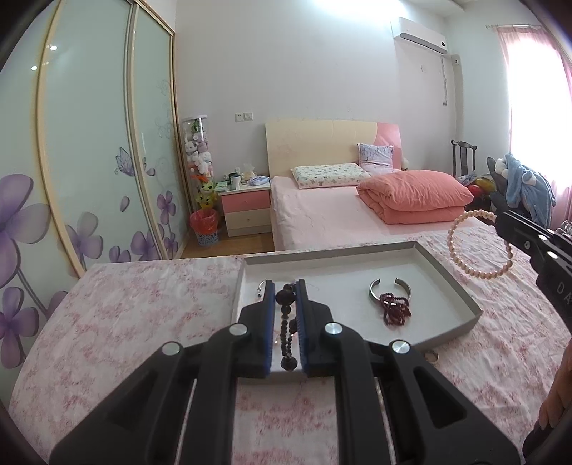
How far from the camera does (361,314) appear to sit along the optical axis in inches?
10.73

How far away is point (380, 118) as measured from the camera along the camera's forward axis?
6.659 ft

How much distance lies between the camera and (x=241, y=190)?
6.170 feet

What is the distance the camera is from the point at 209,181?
6.527 ft

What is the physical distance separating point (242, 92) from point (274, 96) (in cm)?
31.4

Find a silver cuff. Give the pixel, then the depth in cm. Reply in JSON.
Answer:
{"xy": [390, 288], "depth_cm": 31.0}

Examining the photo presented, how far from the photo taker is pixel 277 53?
1.637 meters

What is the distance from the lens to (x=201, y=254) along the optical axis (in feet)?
6.013

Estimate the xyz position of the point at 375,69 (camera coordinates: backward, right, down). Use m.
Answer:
(-1.765, 0.992, -1.794)

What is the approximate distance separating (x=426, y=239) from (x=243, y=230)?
1767 mm

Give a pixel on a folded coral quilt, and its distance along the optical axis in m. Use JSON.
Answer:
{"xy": [415, 195], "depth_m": 1.069}

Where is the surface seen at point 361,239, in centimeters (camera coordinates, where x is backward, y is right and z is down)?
(-104.7, 38.1, 3.3)

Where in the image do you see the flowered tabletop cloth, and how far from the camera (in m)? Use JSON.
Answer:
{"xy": [118, 322], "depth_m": 0.259}

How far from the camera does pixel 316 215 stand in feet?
4.311

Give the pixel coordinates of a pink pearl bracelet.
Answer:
(479, 243)

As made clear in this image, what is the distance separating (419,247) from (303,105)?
79.98 inches

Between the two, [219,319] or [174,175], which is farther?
[174,175]

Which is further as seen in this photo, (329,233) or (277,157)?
(277,157)

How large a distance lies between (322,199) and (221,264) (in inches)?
48.97

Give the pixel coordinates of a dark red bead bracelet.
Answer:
(395, 309)

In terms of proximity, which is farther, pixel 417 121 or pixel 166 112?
pixel 417 121

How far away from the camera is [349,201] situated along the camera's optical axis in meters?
1.503

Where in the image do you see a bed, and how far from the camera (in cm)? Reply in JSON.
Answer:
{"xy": [322, 215], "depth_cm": 132.1}
